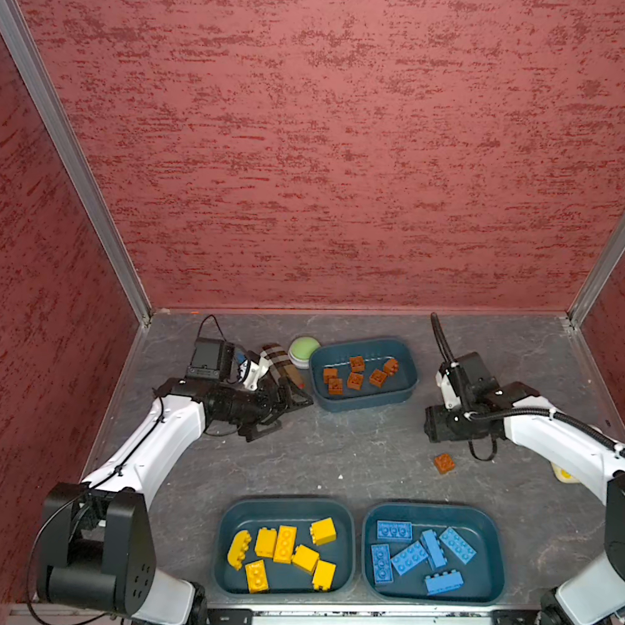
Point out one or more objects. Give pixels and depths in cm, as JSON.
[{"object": "yellow brick", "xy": [323, 531], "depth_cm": 84.3}, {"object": "blue brick upper thin", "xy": [397, 529], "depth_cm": 84.9}, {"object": "blue brick", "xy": [434, 552], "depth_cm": 81.6}, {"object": "yellow brick", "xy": [323, 577], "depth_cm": 78.5}, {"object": "yellow brick", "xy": [266, 541], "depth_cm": 82.5}, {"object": "yellow brick tall", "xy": [287, 534], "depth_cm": 85.2}]
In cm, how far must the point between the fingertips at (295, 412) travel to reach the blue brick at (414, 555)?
33.7
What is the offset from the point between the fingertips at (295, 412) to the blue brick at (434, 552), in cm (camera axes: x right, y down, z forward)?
25.5, 24.7, -4.1
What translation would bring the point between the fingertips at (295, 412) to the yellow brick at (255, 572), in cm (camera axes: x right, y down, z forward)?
-6.5, 27.7, -5.1
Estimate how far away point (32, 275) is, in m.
0.83
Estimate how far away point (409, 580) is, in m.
0.80
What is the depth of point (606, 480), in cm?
49.7
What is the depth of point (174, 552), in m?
0.84
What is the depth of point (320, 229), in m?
1.08
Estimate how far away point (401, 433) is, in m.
1.01
